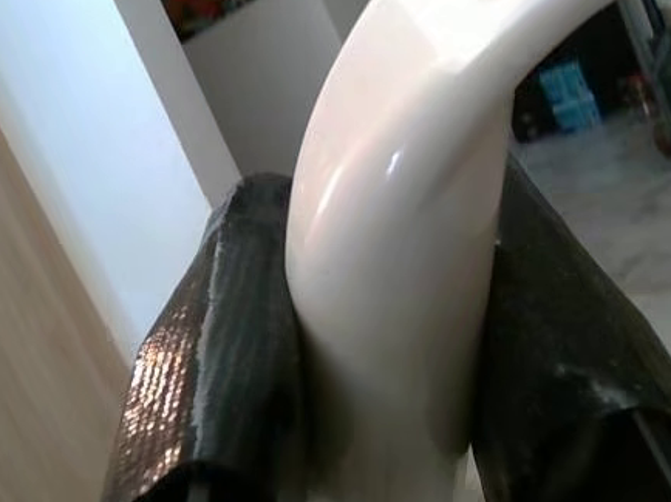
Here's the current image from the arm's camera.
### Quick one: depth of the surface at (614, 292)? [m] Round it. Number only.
0.06

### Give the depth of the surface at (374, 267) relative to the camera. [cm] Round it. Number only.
6

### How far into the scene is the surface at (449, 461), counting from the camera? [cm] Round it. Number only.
7

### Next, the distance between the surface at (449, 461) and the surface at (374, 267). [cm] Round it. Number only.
3

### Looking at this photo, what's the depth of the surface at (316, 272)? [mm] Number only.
61

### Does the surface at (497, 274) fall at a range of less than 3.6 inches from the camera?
yep

